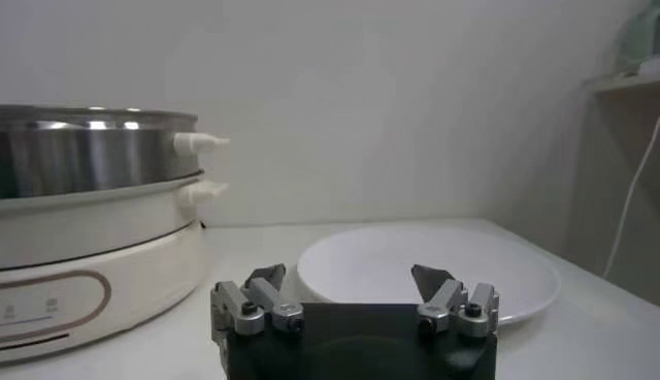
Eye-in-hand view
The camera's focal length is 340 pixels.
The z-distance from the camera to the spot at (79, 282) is 11.8 in.
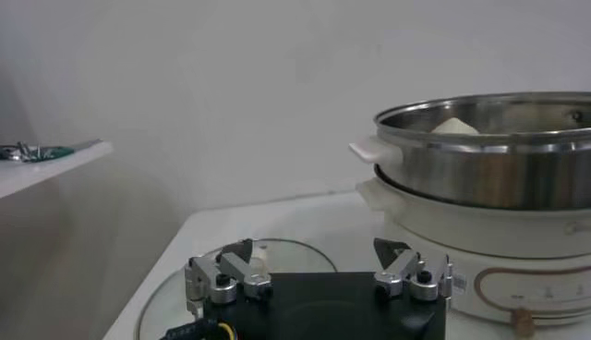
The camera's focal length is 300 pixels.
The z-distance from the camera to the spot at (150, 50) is 25.3 in.
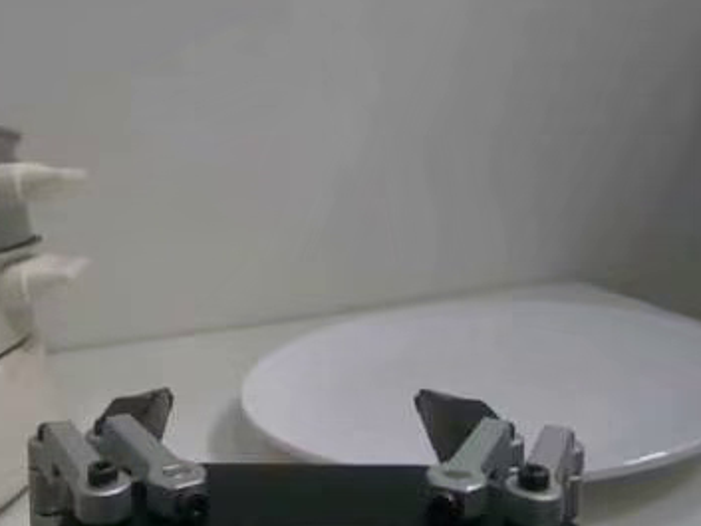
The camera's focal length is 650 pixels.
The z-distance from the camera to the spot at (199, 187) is 27.5 in.
